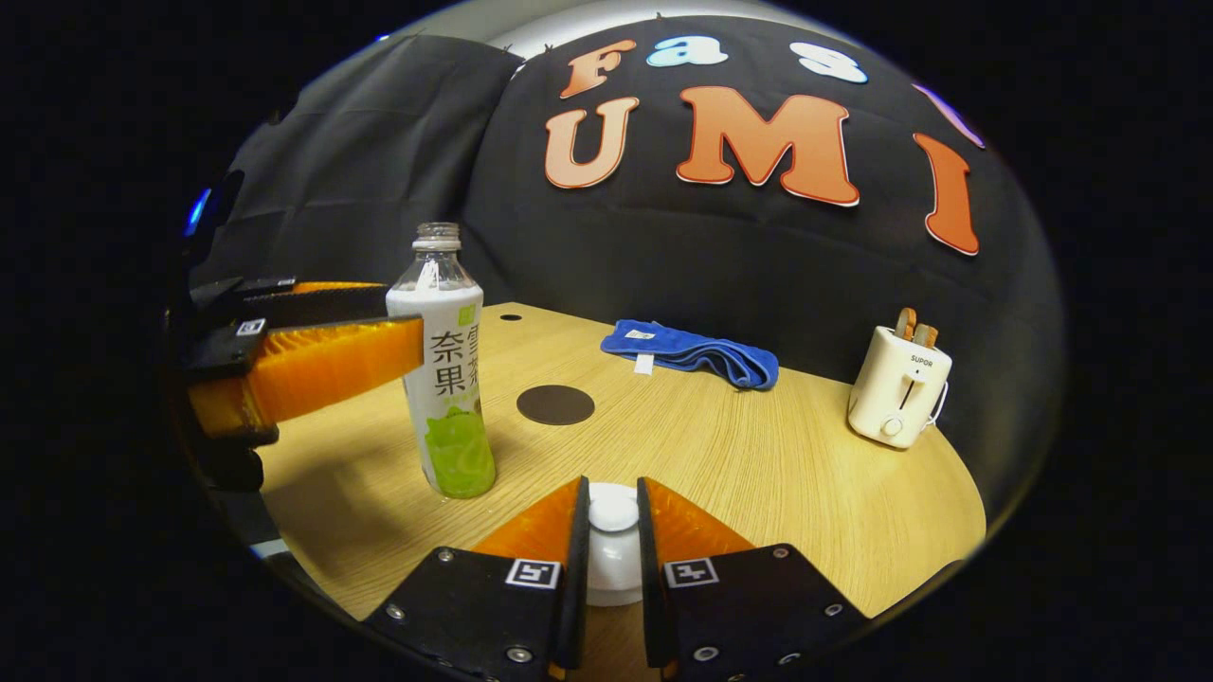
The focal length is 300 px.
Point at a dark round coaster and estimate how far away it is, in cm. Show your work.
Pixel: (557, 405)
Opposite edges: (516, 404), (593, 404)
Apparent size = 593 − 516 = 77 px
Real size ≈ 9.2 cm
Depth = focal length × real size / apparent size = 300 × 9.2 / 77 = 35.8 cm
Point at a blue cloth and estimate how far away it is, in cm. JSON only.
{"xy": [684, 351], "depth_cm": 50.6}
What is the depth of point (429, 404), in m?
0.153
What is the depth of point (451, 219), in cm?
80.8
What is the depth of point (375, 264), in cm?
77.6
